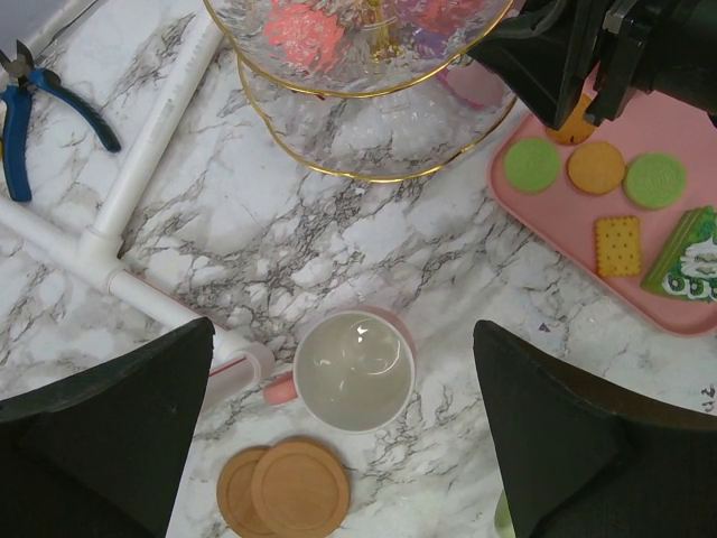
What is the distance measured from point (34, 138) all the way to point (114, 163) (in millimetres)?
95

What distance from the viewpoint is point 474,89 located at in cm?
36.8

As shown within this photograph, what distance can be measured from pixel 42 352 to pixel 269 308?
0.812 feet

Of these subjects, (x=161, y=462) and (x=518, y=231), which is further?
(x=518, y=231)

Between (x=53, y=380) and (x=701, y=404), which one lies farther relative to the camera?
(x=53, y=380)

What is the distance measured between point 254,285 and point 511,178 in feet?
0.799

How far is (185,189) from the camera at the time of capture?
41.5 centimetres

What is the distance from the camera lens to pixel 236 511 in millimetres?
403

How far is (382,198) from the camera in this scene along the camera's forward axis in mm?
387

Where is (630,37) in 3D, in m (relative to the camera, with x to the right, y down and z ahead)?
(0.101, -0.089, 0.164)

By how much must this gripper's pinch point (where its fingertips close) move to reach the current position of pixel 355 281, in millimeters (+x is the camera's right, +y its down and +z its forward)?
(1, -12, 243)

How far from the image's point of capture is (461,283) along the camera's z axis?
37.8 centimetres

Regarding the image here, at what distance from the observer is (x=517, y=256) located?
371 millimetres

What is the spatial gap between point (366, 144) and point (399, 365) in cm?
19.5

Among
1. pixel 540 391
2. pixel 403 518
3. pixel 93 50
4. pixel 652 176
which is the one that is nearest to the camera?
pixel 540 391

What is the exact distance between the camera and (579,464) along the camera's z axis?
7.8 cm

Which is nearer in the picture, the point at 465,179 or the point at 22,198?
the point at 465,179

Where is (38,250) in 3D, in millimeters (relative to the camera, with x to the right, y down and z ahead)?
(-328, -24, 440)

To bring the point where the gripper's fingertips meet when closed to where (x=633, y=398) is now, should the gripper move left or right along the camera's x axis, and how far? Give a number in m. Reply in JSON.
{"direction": "right", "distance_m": 0.058}

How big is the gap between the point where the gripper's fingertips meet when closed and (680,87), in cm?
17.4

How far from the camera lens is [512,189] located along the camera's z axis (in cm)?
36.6

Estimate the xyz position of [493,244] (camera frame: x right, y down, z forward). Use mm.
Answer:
(112, -25, 374)

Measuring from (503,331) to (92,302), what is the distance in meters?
0.433

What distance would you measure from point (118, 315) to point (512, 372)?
0.421 m

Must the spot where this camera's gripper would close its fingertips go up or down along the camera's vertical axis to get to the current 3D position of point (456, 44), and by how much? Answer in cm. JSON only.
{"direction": "up", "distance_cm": 15.8}

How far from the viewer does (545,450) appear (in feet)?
0.304

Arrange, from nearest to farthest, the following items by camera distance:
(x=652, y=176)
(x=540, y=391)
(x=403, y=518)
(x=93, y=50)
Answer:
(x=540, y=391)
(x=652, y=176)
(x=403, y=518)
(x=93, y=50)
